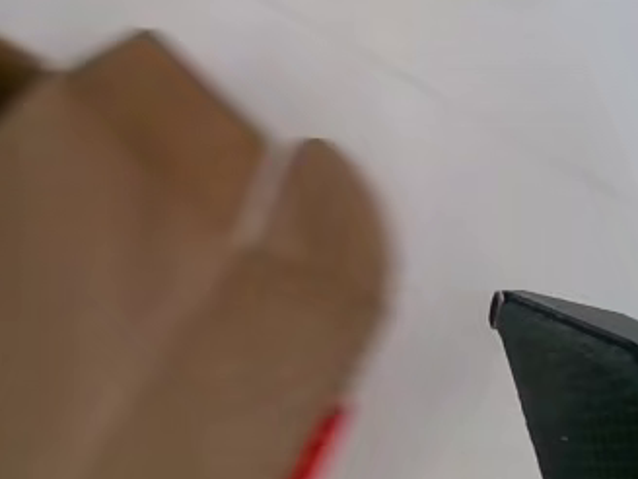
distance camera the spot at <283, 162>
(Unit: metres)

~0.314 m

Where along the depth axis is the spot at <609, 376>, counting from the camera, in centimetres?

~8.0 cm

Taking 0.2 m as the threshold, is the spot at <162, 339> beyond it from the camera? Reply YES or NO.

YES

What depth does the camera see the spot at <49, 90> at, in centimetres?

~22.6 cm

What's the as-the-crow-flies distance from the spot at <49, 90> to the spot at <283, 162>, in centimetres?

~11.2 cm

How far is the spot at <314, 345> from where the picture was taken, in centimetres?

~26.8 cm

